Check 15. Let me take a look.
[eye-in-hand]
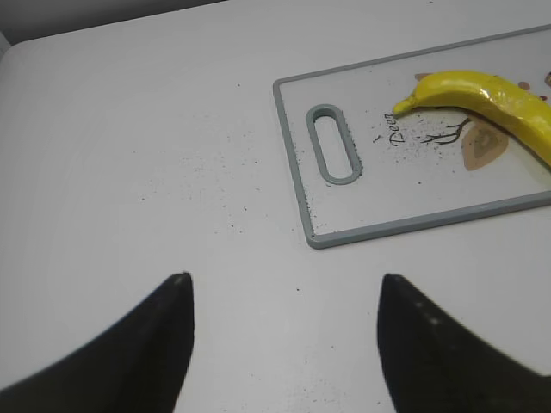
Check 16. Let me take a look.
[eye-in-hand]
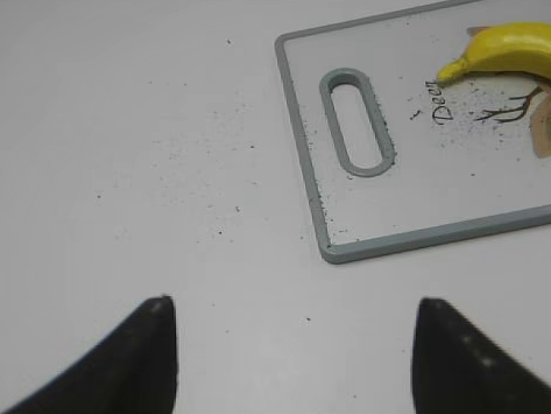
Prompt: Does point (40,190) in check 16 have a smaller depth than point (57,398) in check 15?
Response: No.

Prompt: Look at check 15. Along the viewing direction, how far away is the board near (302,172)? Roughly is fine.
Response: 41cm.

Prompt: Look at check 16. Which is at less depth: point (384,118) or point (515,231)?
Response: Point (515,231).

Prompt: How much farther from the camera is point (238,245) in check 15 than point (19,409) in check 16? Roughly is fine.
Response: 30cm.

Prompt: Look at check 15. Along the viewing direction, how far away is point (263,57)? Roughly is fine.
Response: 53cm.

